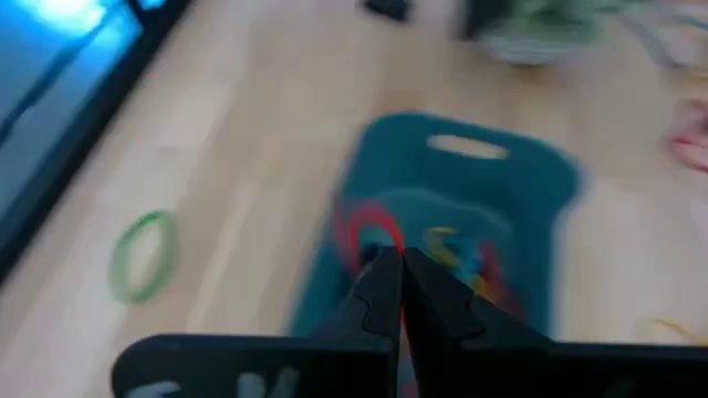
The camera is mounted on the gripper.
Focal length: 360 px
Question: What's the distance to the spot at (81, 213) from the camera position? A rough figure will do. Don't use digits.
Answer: Twenty-nine centimetres

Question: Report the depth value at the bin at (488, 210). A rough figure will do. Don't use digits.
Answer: Twenty-eight centimetres

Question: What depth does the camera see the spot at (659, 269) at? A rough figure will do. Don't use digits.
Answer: Twenty-seven centimetres

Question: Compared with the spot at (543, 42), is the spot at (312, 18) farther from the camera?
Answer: Yes

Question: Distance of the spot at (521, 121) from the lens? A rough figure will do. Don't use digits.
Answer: Thirty-four centimetres

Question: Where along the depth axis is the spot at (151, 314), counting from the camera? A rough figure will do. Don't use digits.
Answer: Twenty-five centimetres

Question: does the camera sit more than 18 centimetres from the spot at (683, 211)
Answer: Yes

